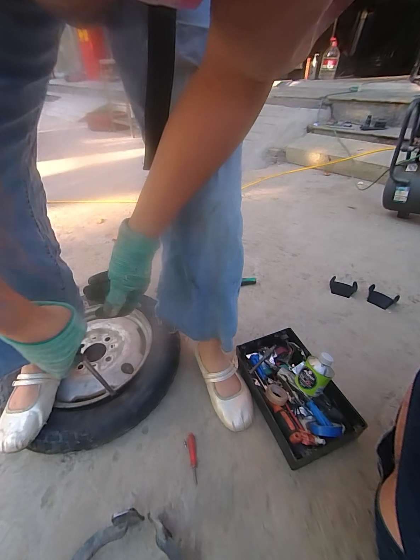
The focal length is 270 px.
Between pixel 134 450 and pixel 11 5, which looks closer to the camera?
pixel 11 5

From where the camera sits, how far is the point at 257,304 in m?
0.924

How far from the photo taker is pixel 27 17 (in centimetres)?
33.3

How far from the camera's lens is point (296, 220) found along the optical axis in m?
1.388

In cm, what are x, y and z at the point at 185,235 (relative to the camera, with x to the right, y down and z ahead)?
(-4.0, -7.1, 42.9)

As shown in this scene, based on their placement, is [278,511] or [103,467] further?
[103,467]

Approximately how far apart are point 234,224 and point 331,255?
877 millimetres

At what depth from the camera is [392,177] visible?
1.195 m

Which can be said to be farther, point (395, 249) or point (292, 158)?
point (292, 158)

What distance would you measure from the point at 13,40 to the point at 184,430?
2.387 feet

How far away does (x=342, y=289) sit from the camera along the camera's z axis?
0.950 meters

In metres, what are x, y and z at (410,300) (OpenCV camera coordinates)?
(0.664, 0.067, 0.882)

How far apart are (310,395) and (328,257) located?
69.3 cm

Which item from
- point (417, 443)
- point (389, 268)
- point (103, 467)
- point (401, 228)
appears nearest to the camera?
point (417, 443)

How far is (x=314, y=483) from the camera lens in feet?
1.702

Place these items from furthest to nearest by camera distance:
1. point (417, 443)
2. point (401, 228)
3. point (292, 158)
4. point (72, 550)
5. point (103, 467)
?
1. point (292, 158)
2. point (401, 228)
3. point (103, 467)
4. point (72, 550)
5. point (417, 443)

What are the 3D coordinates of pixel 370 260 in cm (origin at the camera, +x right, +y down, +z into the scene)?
(65.6, -8.0, 108.8)

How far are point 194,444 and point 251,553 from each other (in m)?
0.196

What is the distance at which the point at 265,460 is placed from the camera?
1.831ft

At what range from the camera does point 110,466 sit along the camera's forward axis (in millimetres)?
562

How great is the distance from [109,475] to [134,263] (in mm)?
482

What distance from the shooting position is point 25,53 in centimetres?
34.4

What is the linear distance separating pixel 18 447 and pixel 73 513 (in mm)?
162
